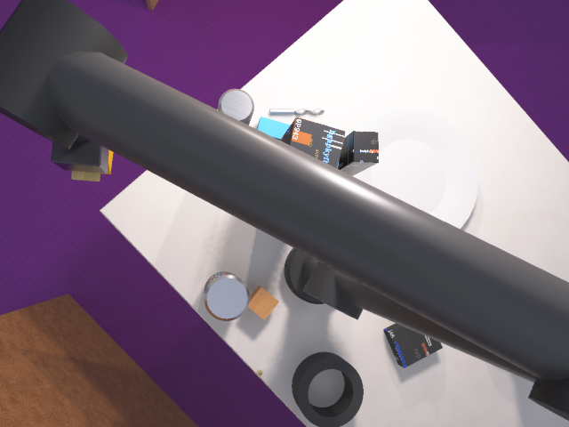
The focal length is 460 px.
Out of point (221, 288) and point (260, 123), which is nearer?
point (221, 288)

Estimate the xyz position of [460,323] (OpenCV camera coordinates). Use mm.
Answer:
(113, 70, 296)

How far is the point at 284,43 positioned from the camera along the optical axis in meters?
1.515

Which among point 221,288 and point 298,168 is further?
point 221,288

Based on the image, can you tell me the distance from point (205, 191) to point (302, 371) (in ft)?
1.700

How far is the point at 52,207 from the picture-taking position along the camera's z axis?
135.2cm

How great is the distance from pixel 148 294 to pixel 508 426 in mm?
983

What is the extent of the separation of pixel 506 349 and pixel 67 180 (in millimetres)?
1339

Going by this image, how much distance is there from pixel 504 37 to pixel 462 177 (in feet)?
3.531

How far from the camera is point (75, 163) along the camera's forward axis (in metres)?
0.500

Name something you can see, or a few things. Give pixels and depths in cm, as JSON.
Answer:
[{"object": "can", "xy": [226, 296], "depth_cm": 66.4}, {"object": "box", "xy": [359, 152], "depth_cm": 64.3}]

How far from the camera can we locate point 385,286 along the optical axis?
306 mm

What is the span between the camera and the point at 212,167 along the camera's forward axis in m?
0.317

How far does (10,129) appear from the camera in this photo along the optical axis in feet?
4.426

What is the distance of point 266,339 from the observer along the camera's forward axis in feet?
2.591

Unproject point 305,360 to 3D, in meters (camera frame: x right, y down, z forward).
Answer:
(0.036, 0.250, 0.788)

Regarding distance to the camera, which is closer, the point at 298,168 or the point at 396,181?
the point at 298,168

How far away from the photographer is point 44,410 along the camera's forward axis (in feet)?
2.489
